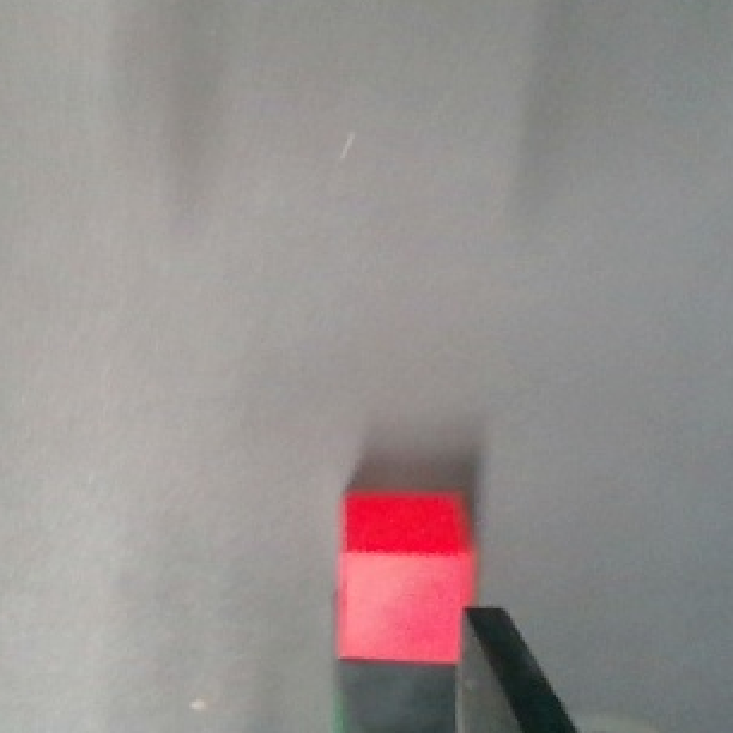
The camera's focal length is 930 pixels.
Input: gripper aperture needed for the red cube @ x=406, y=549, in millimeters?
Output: Approximately 36 millimeters.
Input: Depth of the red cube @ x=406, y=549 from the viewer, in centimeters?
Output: It's 25.4 centimeters away.
